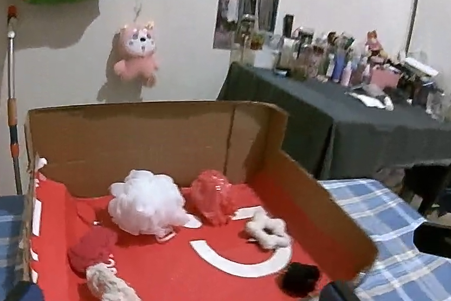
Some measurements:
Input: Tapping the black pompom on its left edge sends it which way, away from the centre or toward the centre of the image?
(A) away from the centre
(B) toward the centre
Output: A
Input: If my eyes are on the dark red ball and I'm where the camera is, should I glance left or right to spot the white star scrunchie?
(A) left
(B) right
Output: B
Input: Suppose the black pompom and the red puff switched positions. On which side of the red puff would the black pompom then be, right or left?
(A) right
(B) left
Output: B
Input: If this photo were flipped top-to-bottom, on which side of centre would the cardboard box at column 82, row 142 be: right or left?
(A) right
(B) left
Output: B
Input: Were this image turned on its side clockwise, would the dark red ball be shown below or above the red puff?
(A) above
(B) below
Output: A
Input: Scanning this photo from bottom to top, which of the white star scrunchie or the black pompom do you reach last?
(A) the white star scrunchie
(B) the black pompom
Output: A
